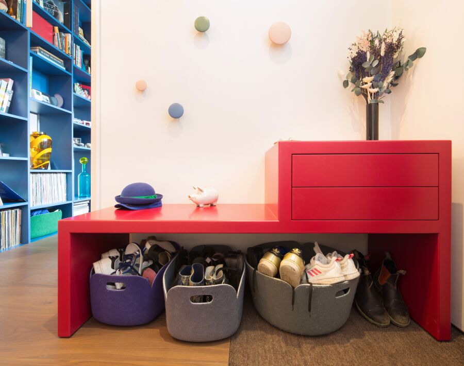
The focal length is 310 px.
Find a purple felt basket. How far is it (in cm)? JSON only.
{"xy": [126, 298], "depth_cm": 133.0}
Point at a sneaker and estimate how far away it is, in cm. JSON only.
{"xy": [324, 269], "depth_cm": 130.7}
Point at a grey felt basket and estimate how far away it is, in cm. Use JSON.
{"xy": [302, 299], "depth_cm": 127.0}
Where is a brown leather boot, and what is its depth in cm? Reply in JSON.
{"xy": [392, 292], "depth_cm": 145.5}
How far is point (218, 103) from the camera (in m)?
1.817
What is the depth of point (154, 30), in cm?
181.8
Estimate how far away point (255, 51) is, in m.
1.800
